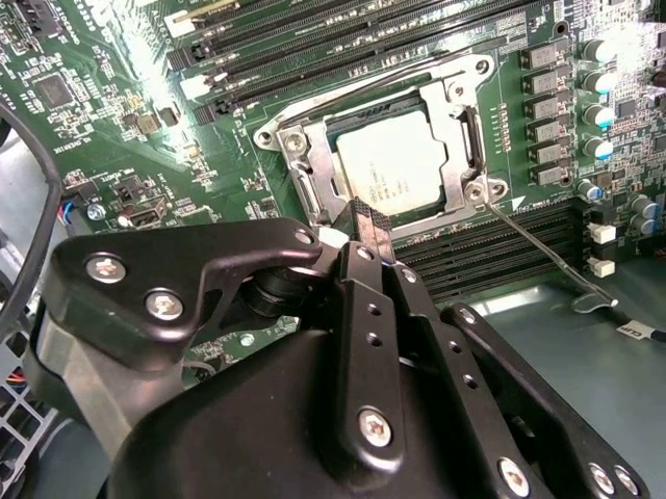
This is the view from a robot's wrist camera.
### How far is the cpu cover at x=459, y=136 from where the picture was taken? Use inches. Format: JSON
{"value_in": 6.8}

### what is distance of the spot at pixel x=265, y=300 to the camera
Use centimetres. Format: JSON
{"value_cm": 11.3}

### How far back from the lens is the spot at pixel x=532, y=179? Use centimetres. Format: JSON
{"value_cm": 19.0}

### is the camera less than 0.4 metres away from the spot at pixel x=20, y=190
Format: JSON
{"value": true}

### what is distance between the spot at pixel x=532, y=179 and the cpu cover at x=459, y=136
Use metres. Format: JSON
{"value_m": 0.045}

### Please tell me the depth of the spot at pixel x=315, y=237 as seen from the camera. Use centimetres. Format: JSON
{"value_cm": 12.1}

